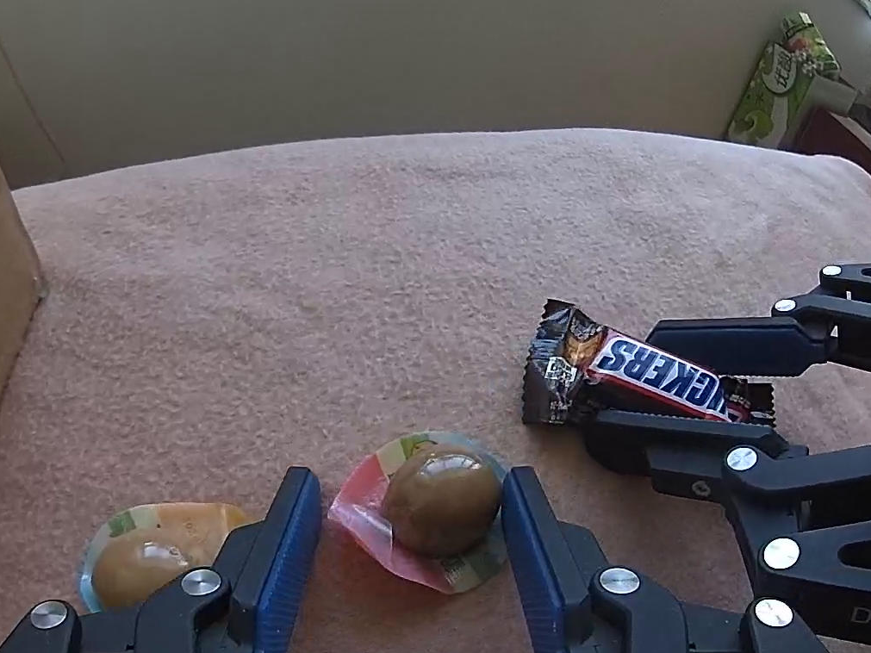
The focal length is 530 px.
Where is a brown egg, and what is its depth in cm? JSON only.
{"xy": [440, 501], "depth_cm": 11.2}
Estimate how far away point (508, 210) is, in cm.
20.0
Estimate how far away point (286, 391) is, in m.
0.141
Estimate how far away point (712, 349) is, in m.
0.147
